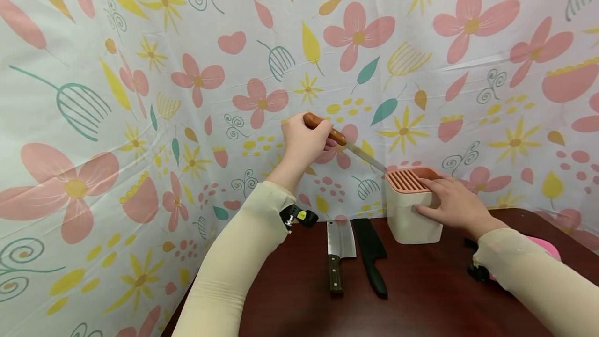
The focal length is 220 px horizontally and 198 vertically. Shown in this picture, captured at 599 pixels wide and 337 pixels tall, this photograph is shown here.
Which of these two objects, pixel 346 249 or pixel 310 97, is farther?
pixel 346 249

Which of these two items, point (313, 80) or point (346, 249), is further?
point (346, 249)

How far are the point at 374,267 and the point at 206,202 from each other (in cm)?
55.5

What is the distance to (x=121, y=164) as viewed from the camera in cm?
36.2

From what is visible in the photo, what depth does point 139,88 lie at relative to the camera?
1.571 ft

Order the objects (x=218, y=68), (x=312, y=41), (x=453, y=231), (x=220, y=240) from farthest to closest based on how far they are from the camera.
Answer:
(x=453, y=231)
(x=218, y=68)
(x=312, y=41)
(x=220, y=240)

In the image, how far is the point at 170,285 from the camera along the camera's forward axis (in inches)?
20.31

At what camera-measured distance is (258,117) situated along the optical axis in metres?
0.619

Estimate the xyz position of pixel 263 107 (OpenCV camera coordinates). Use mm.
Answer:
(-76, -185, 606)

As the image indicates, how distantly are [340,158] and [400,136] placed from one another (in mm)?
171

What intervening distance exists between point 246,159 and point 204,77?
0.875ft

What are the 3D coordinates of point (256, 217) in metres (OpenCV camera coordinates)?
(-0.052, 0.080, 0.330)

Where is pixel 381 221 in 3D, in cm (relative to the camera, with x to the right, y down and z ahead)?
(29.9, 19.4, 73.5)

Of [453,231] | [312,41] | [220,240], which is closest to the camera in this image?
[220,240]

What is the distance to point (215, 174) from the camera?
2.435 ft

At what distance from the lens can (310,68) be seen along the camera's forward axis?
52.9 centimetres

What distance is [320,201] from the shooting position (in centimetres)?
74.1

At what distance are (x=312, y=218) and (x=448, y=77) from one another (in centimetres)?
46.1

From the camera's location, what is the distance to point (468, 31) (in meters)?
0.461

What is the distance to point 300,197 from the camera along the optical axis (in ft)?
2.428

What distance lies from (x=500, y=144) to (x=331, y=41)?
541 mm

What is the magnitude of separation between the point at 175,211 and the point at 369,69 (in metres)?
0.593
